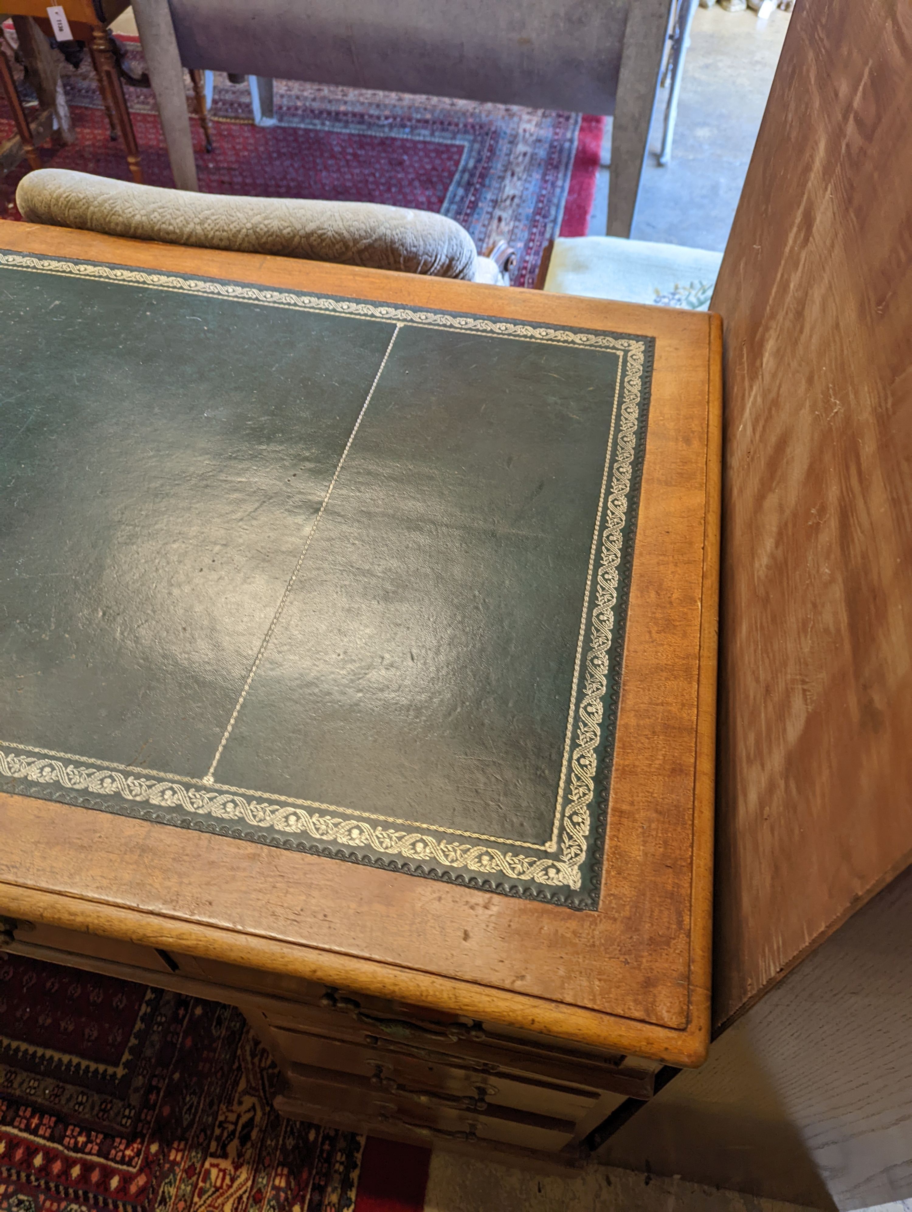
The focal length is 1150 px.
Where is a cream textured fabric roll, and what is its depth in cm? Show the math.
Position in the image: (252, 223)
Edge pixels: (16, 194), (474, 252)
Size in pixels = √((474 - 16)² + (252 - 194)²) = 462 px
Real size ≈ 51.9 cm
Depth = focal length · real size / size in pixels = 1150 · 51.9 / 462 = 129.2 cm
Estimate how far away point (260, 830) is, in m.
0.874
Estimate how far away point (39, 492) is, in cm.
107.1
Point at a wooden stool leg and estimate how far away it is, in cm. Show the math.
Position in the image: (115, 97)
Edge pixels: (95, 27), (141, 184)
Size in pixels = √((141 - 95)² + (184 - 27)²) = 164 px
Real size ≈ 33.6 cm
Depth = focal length · real size / size in pixels = 1150 · 33.6 / 164 = 235.6 cm
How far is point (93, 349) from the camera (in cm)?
119.4
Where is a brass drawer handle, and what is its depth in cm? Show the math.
Position in the image: (402, 1023)
Edge pixels: (320, 1002), (486, 1040)
Size in pixels = √((486 - 320)² + (1040 - 1002)²) = 170 px
Real size ≈ 13.7 cm
Depth = focal length · real size / size in pixels = 1150 · 13.7 / 170 = 92.7 cm
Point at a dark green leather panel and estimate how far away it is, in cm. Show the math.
Position in the image: (440, 594)
Edge pixels: (371, 809), (523, 343)
Size in pixels = √((523 - 371)² + (809 - 343)²) = 490 px
Real size ≈ 42.4 cm
Depth = focal length · real size / size in pixels = 1150 · 42.4 / 490 = 99.5 cm
